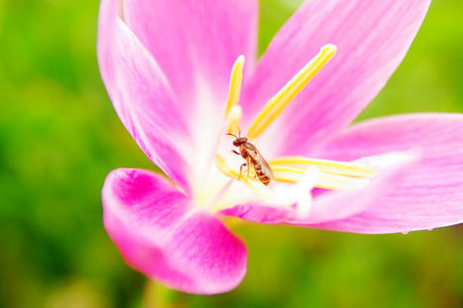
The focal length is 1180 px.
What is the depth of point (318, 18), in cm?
14.4
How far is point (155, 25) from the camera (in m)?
0.140
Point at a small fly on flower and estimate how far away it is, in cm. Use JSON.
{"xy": [252, 159], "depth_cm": 14.1}
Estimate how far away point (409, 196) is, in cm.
13.3
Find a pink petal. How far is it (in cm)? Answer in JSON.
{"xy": [453, 167], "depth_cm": 13.5}
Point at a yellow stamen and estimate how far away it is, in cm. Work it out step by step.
Pixel: (298, 169)
Endpoints: (218, 167), (373, 173)
Span in the image = √((373 - 218)² + (173 - 167)²) = 155 px
Real span ≈ 1.8 cm
Distance = focal length · real span / span in the image = 1180 · 1.8 / 155 = 13.7 cm
